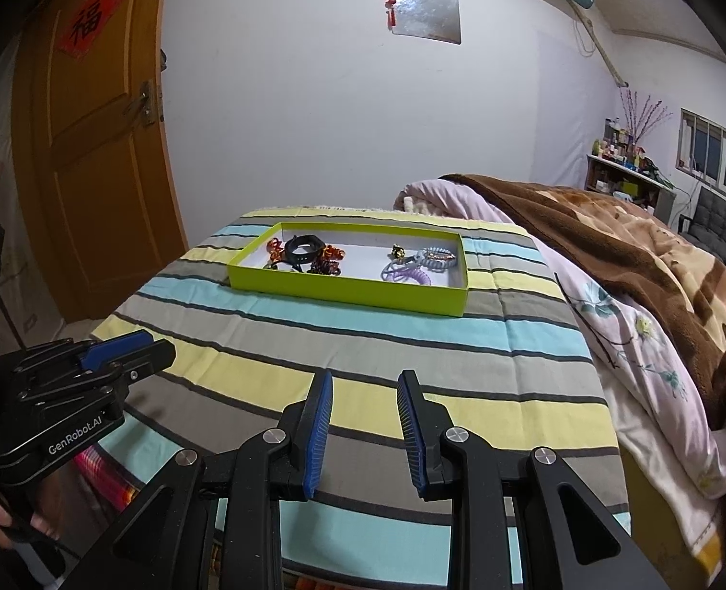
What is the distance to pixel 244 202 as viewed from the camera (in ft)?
4.35

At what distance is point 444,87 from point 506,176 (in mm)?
684

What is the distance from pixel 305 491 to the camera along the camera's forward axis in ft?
0.21

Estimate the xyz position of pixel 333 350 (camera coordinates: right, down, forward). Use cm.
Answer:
(-2.7, 4.9, 26.0)

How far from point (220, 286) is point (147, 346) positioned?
0.727 ft

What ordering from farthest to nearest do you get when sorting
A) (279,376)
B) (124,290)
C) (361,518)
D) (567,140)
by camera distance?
(567,140) > (124,290) > (279,376) > (361,518)

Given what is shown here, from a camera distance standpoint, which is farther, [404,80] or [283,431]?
[404,80]

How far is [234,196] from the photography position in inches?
50.87

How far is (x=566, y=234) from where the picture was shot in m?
0.58

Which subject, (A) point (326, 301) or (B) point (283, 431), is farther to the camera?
(A) point (326, 301)

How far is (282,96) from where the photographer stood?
1090 mm

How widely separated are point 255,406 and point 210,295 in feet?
0.63

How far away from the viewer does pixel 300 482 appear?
0.208 ft

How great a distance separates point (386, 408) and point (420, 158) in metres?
1.48

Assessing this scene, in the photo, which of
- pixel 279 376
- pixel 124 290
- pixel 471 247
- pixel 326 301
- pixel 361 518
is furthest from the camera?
pixel 124 290

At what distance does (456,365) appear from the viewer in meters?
0.24

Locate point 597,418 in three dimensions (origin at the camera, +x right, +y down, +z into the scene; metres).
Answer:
(0.196, 0.100, 0.171)

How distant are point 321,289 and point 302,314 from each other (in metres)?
0.03

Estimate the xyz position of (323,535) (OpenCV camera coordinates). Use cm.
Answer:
(-2.2, 13.5, 12.5)

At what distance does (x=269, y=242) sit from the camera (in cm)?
42.0

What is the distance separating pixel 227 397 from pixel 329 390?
14.5 centimetres

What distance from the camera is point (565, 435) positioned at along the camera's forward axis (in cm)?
16.6

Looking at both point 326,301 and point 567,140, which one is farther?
point 567,140
